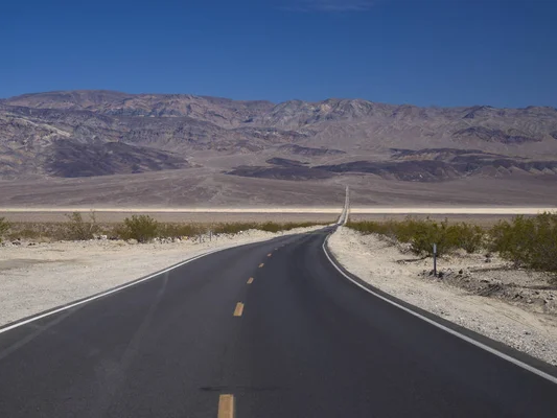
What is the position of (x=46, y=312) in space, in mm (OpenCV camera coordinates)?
(-4603, 2063, 13473)

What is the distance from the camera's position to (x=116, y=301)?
15.4m

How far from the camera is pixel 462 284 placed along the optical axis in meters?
19.9

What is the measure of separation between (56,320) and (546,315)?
985cm

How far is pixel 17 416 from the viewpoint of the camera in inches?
254

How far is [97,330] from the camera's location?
11302 mm

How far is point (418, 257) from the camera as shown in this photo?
32911 mm

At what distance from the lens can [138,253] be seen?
36.4 metres

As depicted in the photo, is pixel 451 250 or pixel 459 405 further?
pixel 451 250

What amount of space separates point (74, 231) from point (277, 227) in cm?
3219

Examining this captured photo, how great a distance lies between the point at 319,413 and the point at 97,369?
10.6ft

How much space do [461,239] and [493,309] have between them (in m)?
18.0

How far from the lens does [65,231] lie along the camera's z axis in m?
55.7

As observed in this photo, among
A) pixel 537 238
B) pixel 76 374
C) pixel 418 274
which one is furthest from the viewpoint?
pixel 418 274

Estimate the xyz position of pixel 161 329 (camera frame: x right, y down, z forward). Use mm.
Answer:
(-1975, 2037, 11459)

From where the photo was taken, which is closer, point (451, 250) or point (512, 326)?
point (512, 326)

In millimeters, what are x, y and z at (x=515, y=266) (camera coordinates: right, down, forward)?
(7972, 1950, 22834)

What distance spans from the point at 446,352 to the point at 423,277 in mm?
13803

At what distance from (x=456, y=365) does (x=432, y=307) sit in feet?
20.8

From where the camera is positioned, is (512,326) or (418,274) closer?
(512,326)

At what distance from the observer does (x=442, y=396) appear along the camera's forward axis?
7204mm

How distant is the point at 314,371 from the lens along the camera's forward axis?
835 centimetres

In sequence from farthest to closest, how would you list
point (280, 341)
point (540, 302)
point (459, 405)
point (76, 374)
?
point (540, 302) → point (280, 341) → point (76, 374) → point (459, 405)
